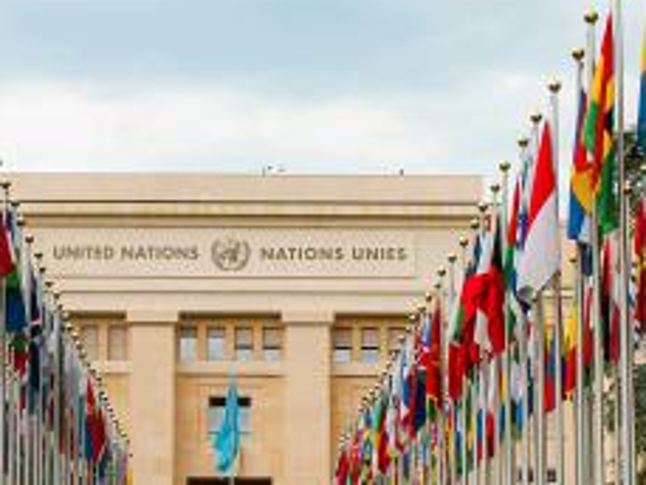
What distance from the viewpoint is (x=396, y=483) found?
51.6 meters

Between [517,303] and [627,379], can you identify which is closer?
[627,379]

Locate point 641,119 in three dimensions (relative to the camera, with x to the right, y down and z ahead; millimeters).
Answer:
(2934, -1131, 22420)

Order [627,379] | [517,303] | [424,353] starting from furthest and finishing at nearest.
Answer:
[424,353]
[517,303]
[627,379]

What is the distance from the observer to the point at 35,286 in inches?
1394

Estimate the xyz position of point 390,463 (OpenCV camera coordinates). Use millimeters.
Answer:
(1493, 4900, 53262)

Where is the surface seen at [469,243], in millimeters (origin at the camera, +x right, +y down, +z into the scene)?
(2187, 22, 36138)

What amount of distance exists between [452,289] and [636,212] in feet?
18.7

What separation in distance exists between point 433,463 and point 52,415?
7.58 m

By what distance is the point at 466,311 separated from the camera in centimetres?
3254

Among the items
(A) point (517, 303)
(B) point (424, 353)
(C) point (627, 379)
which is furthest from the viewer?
(B) point (424, 353)

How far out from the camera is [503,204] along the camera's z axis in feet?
94.2

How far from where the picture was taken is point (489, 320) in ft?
97.3

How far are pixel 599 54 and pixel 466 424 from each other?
1459 centimetres

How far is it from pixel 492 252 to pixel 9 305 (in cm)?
680

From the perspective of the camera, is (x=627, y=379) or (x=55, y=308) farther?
(x=55, y=308)

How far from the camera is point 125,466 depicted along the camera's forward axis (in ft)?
228

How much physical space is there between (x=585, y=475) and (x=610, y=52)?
5.44 metres

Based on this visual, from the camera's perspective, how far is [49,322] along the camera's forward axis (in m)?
40.0

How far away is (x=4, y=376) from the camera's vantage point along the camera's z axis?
117ft

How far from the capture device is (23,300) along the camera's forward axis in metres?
33.0

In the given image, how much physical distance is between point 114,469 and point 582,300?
128ft

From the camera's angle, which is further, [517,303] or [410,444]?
[410,444]
